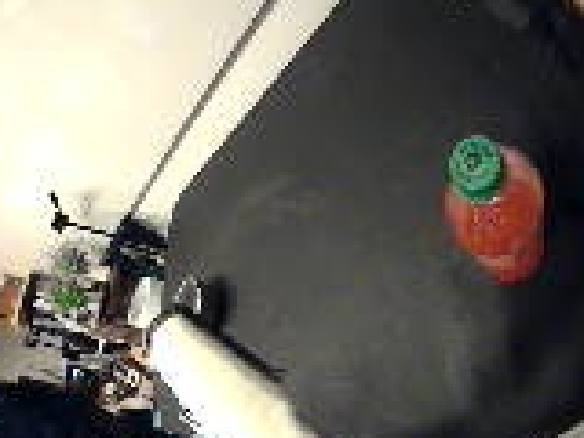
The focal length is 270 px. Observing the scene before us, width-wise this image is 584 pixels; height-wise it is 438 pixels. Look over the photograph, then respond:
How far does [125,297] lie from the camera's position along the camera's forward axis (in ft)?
4.910

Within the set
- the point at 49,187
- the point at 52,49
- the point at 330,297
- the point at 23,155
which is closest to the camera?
the point at 330,297

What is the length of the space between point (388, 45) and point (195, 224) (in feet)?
2.572

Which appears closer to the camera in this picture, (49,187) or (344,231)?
(344,231)

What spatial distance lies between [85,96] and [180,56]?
15.23 inches

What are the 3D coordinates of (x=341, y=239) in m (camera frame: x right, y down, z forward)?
(0.082, 0.033, 0.486)

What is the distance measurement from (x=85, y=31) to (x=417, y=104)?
883mm

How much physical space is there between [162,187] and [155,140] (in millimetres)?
277

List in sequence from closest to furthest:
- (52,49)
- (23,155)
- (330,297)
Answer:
(330,297) < (52,49) < (23,155)

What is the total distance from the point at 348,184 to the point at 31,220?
176.5 cm

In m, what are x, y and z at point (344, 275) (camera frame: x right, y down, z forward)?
(0.085, 0.087, 0.456)

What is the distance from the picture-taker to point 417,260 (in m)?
0.379

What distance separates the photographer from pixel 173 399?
2.173 feet

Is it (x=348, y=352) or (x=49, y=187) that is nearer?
(x=348, y=352)

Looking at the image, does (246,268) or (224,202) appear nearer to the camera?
(246,268)

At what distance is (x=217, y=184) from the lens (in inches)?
35.90

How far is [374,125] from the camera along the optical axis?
0.498 meters

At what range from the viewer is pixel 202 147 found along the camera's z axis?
1019 mm

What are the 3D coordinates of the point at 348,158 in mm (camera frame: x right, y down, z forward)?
(106, -106, 525)

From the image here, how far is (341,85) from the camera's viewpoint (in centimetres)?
59.1

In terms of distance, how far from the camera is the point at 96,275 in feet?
4.865

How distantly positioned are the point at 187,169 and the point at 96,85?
504mm

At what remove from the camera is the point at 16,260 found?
152.5cm
